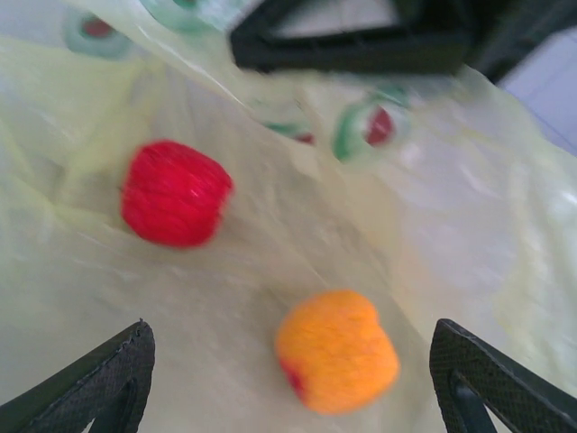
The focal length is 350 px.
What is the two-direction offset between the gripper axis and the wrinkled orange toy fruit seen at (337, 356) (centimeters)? Go 2.4 cm right and 7.2 cm down.
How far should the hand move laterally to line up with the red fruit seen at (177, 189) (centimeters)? Estimate: 6.4 cm left.
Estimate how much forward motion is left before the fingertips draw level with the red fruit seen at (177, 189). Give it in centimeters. Roughly 11.5 cm.
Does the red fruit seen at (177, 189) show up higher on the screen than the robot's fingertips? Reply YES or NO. YES.
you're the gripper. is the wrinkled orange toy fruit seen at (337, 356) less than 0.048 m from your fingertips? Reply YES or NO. NO
